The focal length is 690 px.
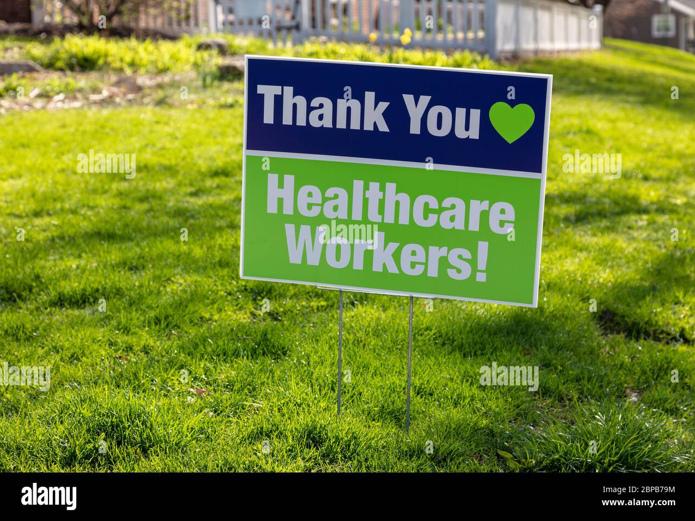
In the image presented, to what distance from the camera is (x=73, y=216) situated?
19.4 feet

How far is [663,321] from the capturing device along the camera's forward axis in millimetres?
4572

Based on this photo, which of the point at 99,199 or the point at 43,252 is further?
the point at 99,199

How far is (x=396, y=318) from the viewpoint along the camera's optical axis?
14.5 feet

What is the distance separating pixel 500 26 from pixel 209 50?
6729mm

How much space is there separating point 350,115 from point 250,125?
484 millimetres

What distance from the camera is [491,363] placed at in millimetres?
3933

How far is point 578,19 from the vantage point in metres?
23.7

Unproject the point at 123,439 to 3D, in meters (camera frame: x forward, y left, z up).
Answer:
(3.12, 1.01, -0.81)

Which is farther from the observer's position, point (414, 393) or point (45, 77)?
point (45, 77)

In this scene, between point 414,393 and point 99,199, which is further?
point 99,199

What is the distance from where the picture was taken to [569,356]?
4084 mm

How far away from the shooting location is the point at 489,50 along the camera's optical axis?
15.8 metres

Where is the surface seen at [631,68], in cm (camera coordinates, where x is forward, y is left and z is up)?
(1979, -814, 550)

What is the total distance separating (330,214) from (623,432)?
5.48 feet

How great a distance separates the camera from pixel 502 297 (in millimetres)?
3151

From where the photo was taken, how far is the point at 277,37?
17.3 m

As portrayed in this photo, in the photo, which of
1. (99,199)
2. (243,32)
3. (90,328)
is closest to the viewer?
(90,328)

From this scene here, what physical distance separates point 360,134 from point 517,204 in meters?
0.77

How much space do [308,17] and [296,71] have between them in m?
14.5

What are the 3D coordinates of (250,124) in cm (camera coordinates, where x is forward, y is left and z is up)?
(325, 46, 64)

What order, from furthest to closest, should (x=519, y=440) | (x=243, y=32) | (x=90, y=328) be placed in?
1. (x=243, y=32)
2. (x=90, y=328)
3. (x=519, y=440)

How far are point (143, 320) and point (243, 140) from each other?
1.61 metres
